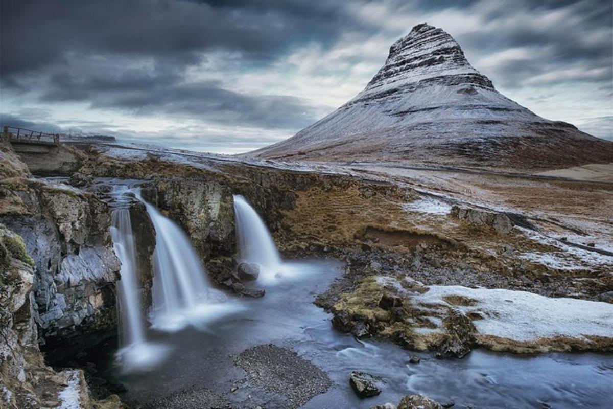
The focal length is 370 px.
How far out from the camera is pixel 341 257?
2425 cm

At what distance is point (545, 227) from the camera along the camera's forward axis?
26625 mm

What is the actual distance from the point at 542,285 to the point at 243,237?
16.8 meters

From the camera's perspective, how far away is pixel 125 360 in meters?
12.4

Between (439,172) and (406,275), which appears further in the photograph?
(439,172)

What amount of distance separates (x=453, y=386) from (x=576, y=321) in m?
6.63

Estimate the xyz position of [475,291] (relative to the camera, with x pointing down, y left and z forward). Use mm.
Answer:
(3858, -7545, 16547)

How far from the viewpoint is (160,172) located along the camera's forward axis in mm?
27969

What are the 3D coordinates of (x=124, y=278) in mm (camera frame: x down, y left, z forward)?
(2943, 7239, 14805)

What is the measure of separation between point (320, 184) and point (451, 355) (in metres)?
19.6

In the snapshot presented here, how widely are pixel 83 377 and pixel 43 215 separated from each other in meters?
6.03

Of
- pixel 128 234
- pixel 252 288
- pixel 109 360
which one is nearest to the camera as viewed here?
pixel 109 360

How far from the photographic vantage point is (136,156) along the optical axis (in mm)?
30375

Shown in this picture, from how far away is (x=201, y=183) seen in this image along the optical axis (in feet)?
69.8

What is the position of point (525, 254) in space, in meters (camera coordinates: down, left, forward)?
(2.94, -12.82, 21.70)

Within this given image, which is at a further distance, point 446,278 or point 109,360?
point 446,278

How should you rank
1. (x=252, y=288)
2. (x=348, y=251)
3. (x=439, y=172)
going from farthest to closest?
(x=439, y=172) → (x=348, y=251) → (x=252, y=288)

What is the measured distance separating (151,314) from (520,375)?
13.8 meters

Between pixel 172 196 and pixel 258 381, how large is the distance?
1242 centimetres

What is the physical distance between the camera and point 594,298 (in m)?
16.7

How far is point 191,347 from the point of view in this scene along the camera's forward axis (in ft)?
43.3

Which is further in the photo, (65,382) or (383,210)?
(383,210)

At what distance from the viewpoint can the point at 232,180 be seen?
2714cm
